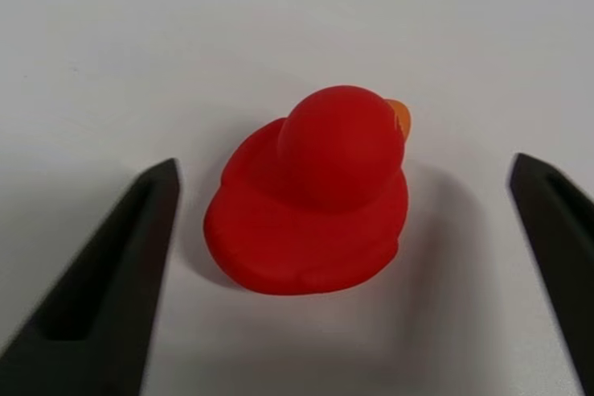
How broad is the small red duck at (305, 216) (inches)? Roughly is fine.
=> 2
